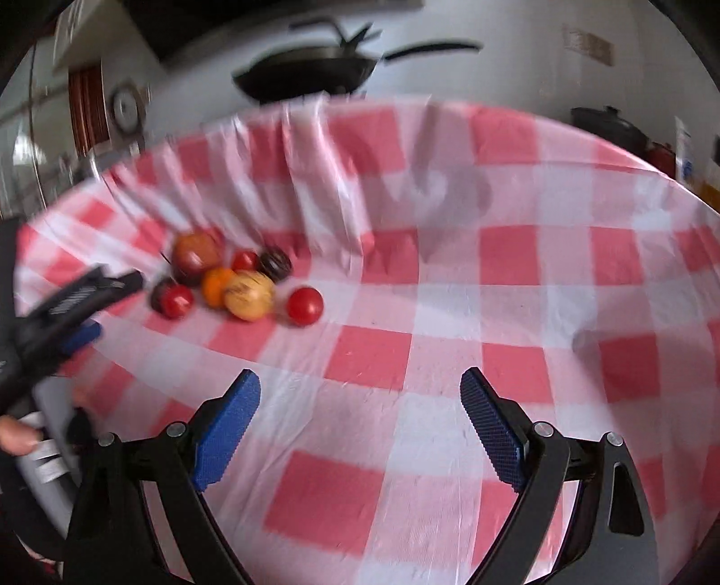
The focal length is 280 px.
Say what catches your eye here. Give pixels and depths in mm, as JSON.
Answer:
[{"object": "yellow fruit", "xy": [249, 295], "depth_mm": 212}, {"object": "lone tomato", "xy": [305, 306], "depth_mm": 215}]

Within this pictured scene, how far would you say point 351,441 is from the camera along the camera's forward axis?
0.15 m

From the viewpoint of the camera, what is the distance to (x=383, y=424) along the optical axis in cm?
15.8

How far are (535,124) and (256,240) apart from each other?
0.29 meters

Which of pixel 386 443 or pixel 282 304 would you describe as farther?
pixel 282 304

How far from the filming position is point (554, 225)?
194 mm

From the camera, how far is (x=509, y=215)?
203 millimetres

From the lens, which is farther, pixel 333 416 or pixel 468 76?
pixel 468 76

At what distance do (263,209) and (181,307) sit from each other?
0.13 m

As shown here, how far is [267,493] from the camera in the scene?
0.398ft

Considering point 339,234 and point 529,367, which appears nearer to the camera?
point 529,367

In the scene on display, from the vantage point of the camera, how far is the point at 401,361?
7.65 inches

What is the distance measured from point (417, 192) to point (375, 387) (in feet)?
0.52

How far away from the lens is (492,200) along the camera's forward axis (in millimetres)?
199

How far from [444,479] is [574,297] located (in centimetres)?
18.5

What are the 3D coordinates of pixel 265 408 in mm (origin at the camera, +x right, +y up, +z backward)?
(-64, -73, -167)

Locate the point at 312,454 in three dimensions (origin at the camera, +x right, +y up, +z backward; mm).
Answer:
(-29, -91, -143)

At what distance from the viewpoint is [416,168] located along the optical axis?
0.20 metres
